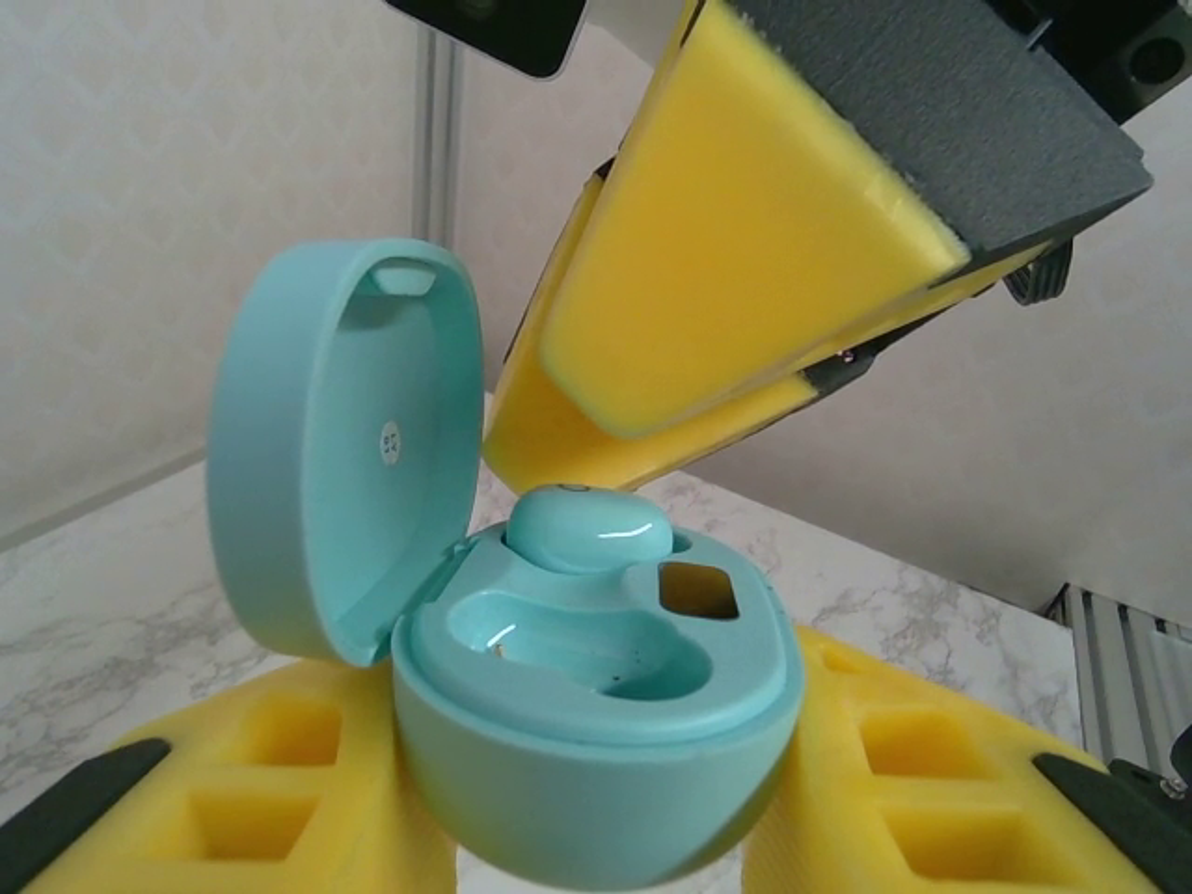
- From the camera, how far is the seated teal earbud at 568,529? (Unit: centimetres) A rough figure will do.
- The seated teal earbud at 568,529 appears at a camera distance of 9 cm.
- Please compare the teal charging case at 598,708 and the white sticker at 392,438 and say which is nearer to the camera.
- Of the teal charging case at 598,708 and the white sticker at 392,438, nearest the camera position is the teal charging case.
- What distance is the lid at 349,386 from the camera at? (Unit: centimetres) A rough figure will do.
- Measured from the camera, the lid at 349,386 is 7 cm away.
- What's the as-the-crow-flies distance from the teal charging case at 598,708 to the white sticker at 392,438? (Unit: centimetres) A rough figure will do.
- The teal charging case at 598,708 and the white sticker at 392,438 sit about 5 cm from each other.
